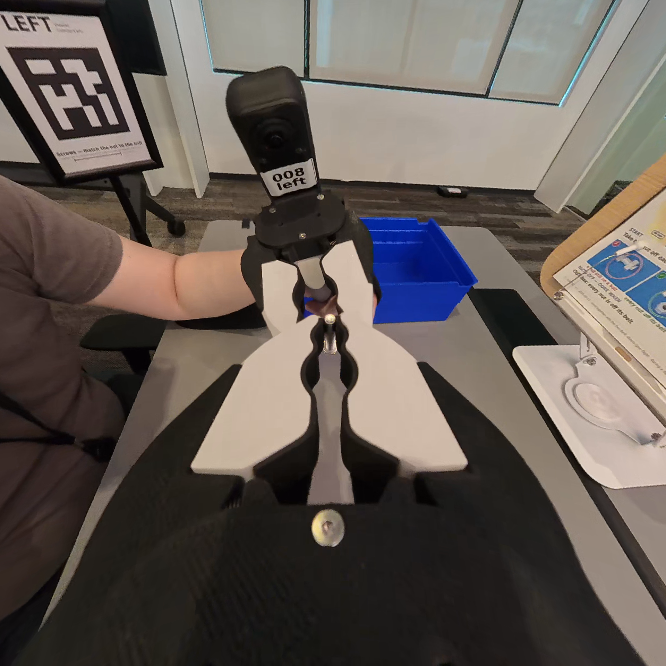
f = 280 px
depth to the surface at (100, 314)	1.4 meters.
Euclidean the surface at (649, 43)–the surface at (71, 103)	3.6 meters.
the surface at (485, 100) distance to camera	2.4 meters.
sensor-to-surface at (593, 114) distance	2.4 meters.
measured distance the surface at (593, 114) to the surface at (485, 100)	0.9 meters.
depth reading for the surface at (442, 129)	2.5 meters.
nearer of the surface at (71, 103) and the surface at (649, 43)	The surface at (71, 103).
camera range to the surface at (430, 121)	2.5 meters.
